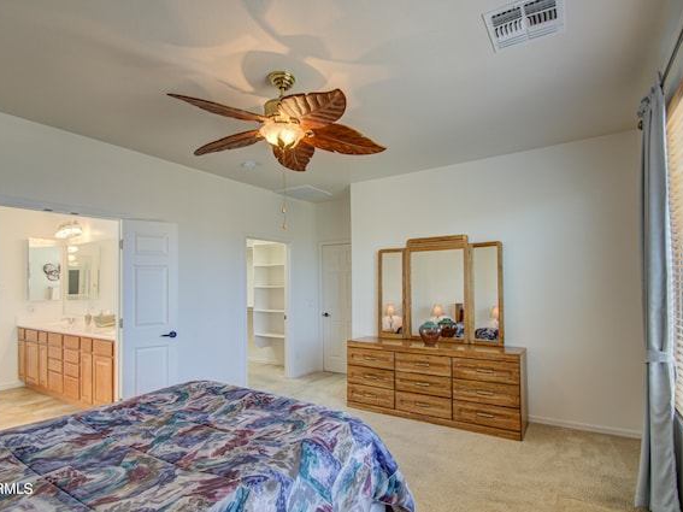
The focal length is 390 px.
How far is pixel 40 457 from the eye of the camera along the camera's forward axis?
4.99ft

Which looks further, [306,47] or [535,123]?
[535,123]

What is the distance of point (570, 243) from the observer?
3.74 meters

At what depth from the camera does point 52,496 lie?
4.03 feet

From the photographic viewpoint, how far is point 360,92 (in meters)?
2.63

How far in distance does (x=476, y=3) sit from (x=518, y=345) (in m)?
3.15

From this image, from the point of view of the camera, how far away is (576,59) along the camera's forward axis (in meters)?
2.32

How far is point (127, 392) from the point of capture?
3.46m

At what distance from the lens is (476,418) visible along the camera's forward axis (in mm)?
3628

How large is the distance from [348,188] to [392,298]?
1.60 meters

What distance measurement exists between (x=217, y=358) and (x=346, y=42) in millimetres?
3573

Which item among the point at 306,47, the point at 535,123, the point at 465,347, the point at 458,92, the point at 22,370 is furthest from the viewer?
the point at 22,370

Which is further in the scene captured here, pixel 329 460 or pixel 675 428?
pixel 675 428

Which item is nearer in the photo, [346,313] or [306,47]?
[306,47]

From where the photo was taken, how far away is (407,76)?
2.45 m

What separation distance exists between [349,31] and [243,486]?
2.07 m

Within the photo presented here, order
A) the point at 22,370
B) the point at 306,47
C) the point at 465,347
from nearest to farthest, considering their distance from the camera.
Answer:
1. the point at 306,47
2. the point at 465,347
3. the point at 22,370

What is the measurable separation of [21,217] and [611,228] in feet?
23.4

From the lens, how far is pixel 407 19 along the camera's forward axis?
6.36ft

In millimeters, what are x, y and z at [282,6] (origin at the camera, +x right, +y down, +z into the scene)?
(-274, -1151, 1802)

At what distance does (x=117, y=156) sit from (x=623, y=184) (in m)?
4.59

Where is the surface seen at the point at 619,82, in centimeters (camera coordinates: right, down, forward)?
(183, -114, 262)

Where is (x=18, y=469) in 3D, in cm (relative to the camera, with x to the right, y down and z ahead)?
(-119, 79, 142)
